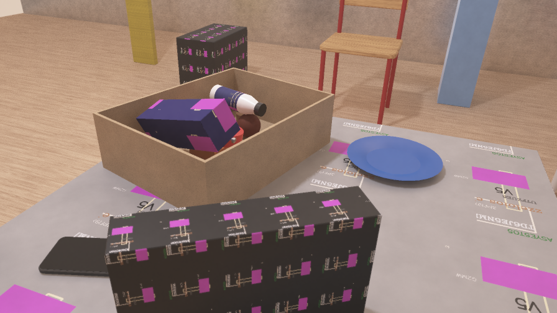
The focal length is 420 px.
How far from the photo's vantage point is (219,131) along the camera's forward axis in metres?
0.73

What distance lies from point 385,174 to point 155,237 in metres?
0.56

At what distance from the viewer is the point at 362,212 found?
0.44 meters

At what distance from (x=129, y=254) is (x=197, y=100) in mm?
447

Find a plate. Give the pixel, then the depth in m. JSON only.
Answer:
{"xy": [395, 158], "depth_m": 0.919}

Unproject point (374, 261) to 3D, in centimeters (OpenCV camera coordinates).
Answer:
(14.6, 16.0, 63.4)

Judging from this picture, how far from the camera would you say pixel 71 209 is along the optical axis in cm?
72.4

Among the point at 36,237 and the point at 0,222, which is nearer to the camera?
the point at 36,237

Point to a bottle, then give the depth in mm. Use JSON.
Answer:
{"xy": [239, 100], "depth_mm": 942}

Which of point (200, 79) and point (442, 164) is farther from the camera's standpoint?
point (200, 79)

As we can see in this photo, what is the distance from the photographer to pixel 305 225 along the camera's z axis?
41.7cm

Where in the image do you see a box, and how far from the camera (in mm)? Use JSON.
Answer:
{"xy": [191, 123], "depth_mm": 719}

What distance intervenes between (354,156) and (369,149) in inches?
2.60

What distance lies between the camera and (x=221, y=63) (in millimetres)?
2783

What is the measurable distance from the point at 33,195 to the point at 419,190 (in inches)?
65.37

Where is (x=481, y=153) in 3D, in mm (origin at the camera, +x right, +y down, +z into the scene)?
(468, -8, 962)

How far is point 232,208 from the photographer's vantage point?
0.44m

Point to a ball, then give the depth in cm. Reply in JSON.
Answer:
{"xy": [249, 124], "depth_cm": 95.2}

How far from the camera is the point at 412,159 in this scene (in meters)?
0.92

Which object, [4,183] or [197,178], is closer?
[197,178]

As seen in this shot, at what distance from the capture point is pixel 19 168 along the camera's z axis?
1.99 meters
